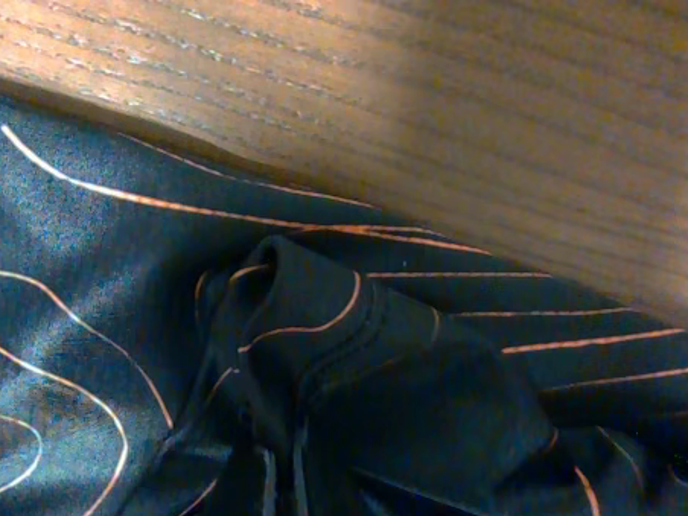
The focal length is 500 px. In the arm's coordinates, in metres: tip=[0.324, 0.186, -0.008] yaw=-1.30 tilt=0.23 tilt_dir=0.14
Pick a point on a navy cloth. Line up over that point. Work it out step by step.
Navy cloth: at (143, 350)
Going straight down, the gripper lands at: (279, 452)
Offset right in the picture ~ -0.024 m
Offset up in the picture ~ 0.022 m
Picture right, in the arm's axes = (cos(yaw), sin(yaw)) = (cos(-1.30), sin(-1.30)) = (0.267, -0.964)
Picture up, in the arm's axes = (-sin(yaw), cos(yaw)) = (0.964, 0.267)
Move = offset right * picture right + offset up * picture up = -0.024 * (0.267, -0.964) + 0.022 * (0.964, 0.267) = (0.015, 0.029) m
New position = tip + move = (0.324, 0.186) + (0.015, 0.029) = (0.339, 0.215) m
Length of the move = sqrt(0.015**2 + 0.029**2) = 0.033 m
Already lined up (within 0.02 m)? 0.033 >= 0.02, so no
